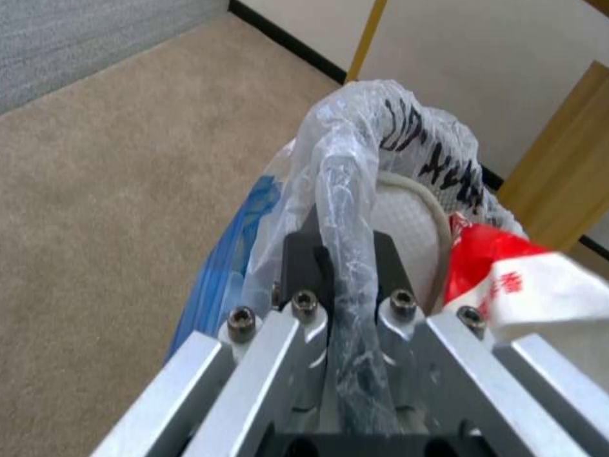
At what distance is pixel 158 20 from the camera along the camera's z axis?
3.287 ft

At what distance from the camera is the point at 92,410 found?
362 millimetres

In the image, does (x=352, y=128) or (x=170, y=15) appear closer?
(x=352, y=128)

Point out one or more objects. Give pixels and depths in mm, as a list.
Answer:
- white slipper (408, 229): 158 mm

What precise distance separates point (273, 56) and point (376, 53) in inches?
16.70

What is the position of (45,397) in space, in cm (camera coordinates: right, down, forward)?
(-29.8, 14.6, 35.1)

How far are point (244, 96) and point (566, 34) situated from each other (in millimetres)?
1190

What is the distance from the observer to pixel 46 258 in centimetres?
43.7

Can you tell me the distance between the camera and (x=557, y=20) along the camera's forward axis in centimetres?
112.8

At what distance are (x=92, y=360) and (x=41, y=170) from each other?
0.29m

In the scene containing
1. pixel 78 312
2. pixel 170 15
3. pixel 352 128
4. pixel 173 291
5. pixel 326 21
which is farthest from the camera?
pixel 326 21

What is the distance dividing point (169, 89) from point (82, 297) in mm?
512

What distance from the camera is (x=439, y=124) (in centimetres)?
17.9

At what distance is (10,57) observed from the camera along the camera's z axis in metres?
0.64

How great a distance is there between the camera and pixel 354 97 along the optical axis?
139 mm

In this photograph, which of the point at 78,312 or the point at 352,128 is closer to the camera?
the point at 352,128

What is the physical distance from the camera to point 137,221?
534 mm

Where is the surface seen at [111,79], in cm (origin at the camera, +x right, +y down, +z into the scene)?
(-45.9, -26.7, 73.2)
